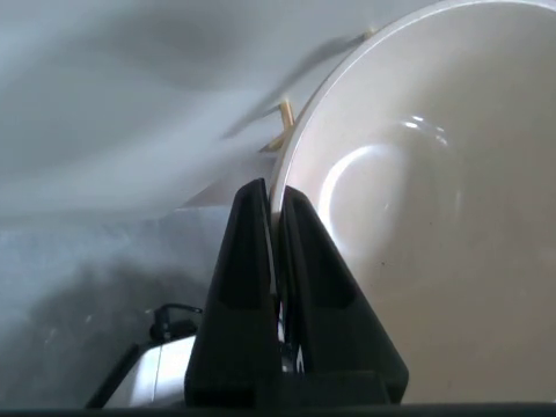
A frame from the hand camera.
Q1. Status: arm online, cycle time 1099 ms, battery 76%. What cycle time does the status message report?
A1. The reported cycle time is 1099 ms.

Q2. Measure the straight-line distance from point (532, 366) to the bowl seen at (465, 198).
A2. Approx. 3 inches.

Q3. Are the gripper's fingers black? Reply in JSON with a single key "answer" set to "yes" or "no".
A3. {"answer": "yes"}

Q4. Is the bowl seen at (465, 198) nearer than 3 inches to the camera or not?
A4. No.

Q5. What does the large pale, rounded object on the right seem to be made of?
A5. It seems to be made of glossy ceramic or a similar smooth, glazed material.

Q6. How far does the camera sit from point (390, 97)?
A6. Approx. 7 inches.

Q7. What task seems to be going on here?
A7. The gripper seems to be grasping a bowl by its rim, perhaps to pick it up or set it down.

